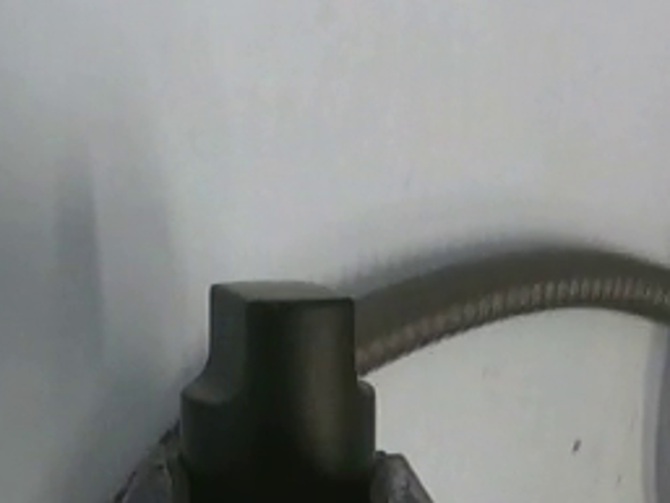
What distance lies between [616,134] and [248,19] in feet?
0.345

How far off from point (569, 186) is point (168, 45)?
0.345 feet

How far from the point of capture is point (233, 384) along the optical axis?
0.120 metres

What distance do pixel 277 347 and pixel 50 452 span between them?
5.6 cm

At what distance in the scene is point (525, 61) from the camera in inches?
8.62

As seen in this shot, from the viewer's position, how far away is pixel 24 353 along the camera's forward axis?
152 mm

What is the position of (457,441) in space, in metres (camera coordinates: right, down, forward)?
(0.026, 0.040, 0.214)

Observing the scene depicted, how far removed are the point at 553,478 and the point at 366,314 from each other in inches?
3.19

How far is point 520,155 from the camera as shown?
0.722ft

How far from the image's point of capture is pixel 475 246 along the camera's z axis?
213mm

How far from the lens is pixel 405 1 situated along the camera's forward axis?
0.643 ft

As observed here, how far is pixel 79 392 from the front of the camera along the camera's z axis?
15.8cm

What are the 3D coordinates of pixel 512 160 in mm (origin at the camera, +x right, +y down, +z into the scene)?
(37, -19, 218)

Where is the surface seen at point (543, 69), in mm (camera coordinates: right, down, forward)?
(44, -39, 223)

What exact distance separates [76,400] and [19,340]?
0.045ft

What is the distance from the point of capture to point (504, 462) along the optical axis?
22.4cm

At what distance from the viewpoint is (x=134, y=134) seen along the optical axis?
0.530 ft

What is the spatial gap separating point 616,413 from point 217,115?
13.4 centimetres
